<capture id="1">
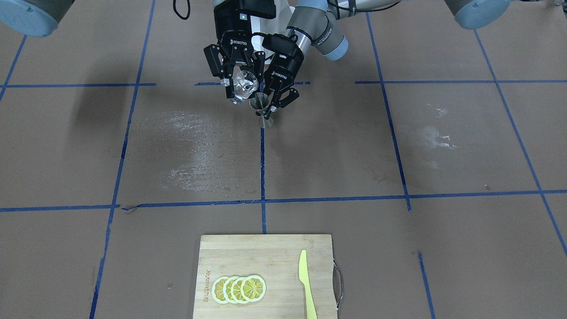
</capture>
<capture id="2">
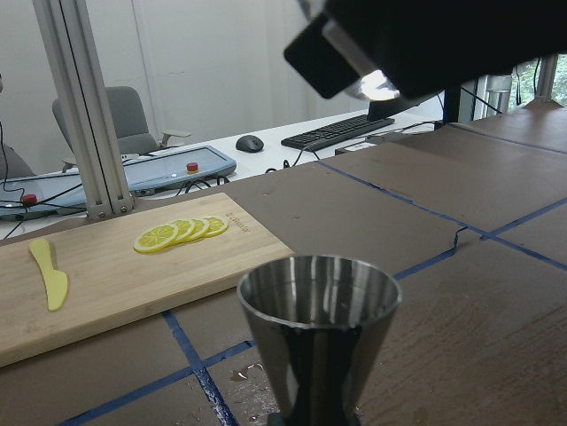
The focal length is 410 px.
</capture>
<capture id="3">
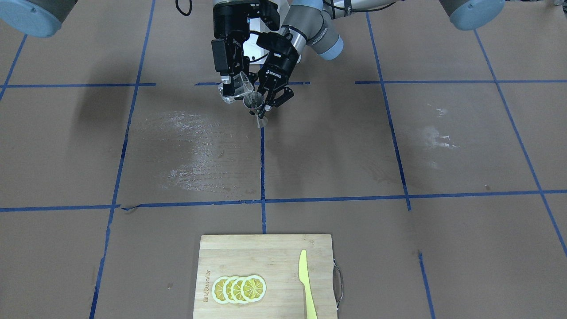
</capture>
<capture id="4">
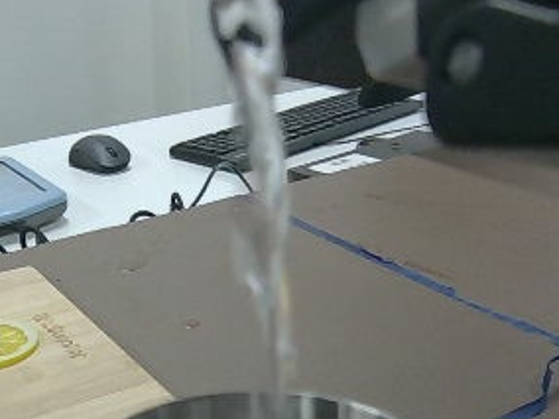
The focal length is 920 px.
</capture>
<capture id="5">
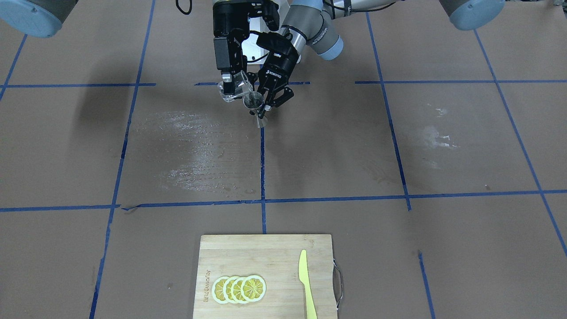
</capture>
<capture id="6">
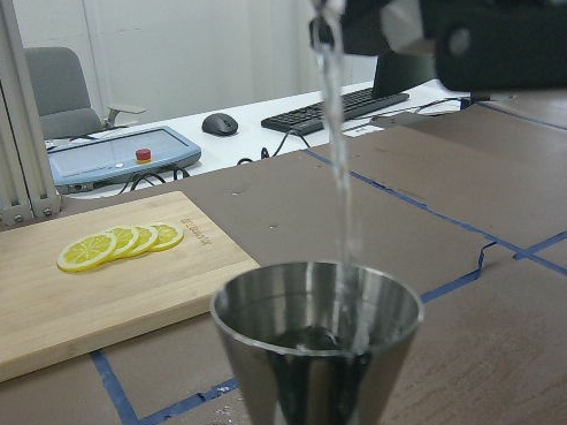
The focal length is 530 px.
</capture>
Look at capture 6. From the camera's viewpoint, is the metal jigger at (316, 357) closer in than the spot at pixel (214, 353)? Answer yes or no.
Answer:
Yes.
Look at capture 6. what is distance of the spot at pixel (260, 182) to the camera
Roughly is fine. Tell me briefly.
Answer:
Roughly 73 centimetres.
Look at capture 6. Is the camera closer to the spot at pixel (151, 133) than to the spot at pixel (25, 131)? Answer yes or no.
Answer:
No.
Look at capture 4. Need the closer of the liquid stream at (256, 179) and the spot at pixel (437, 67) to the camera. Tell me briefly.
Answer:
Should be the spot at pixel (437, 67).
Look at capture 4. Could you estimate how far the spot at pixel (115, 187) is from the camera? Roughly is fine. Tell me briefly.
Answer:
121 centimetres, roughly.
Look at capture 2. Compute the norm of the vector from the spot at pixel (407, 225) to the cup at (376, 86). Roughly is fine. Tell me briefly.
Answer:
Estimated: 48 centimetres.
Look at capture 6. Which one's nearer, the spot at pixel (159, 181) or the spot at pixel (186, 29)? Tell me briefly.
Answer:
The spot at pixel (159, 181) is closer.
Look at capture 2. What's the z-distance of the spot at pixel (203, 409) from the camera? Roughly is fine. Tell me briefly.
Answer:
32 centimetres or so.
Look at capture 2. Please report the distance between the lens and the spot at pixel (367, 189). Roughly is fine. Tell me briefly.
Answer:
Roughly 70 centimetres.
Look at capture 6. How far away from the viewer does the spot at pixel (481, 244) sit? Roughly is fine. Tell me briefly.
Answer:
It's 55 centimetres away.
